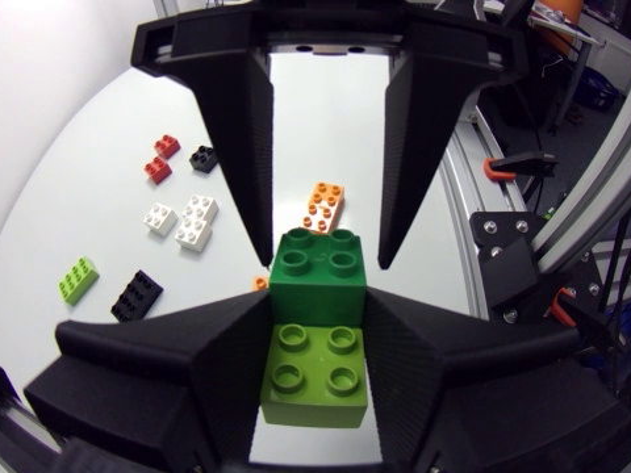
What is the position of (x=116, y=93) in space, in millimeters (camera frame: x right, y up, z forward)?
(-535, 369, 599)

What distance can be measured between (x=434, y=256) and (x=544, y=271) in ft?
0.43

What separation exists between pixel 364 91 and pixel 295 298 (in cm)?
46.2

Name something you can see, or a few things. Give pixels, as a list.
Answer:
- orange brick [259, 281]

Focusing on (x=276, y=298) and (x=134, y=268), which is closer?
(x=276, y=298)

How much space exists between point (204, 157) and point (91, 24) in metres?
0.81

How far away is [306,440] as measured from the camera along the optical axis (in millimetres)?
214

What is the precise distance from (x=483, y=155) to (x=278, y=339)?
33.2cm

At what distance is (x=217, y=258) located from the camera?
1.037 ft

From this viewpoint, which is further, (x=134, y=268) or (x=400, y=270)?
(x=134, y=268)

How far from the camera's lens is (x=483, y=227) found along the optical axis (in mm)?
255

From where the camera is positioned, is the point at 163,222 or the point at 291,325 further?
the point at 163,222

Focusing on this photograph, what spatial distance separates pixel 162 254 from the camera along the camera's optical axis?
0.33m

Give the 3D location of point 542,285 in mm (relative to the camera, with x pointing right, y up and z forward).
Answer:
(169, -41, 175)

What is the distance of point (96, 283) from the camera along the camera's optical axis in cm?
30.9

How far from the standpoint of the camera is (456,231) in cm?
29.9

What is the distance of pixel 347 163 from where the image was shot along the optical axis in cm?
37.3

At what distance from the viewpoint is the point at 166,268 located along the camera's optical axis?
0.31 metres
